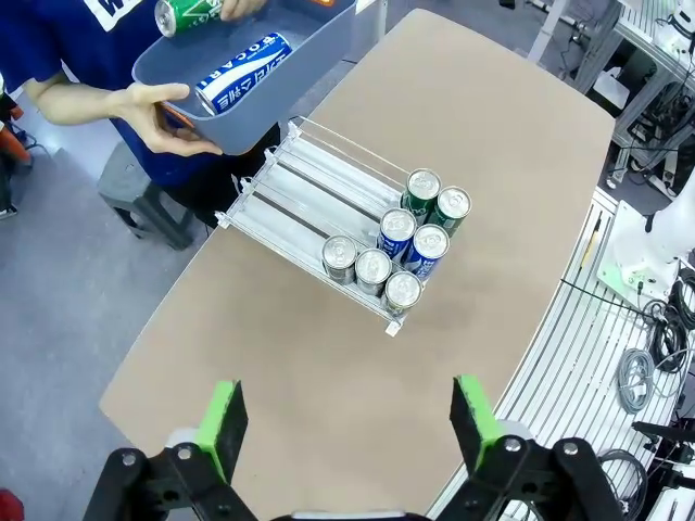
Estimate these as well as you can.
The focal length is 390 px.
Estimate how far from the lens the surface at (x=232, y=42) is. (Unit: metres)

That's 0.523 meters.

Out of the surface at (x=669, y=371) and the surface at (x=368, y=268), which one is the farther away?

The more distant is the surface at (x=669, y=371).

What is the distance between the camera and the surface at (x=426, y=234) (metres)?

0.544 meters, roughly.

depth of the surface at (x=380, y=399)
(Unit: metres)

Somewhere near 0.621 meters.

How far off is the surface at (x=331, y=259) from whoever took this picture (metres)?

It's about 0.555 meters away.

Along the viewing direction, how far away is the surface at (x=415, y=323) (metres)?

Roughly 0.654 meters.

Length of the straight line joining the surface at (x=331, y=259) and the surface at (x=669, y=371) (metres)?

~0.886 meters

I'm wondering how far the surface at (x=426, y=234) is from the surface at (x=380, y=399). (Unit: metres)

Around 0.282 meters.

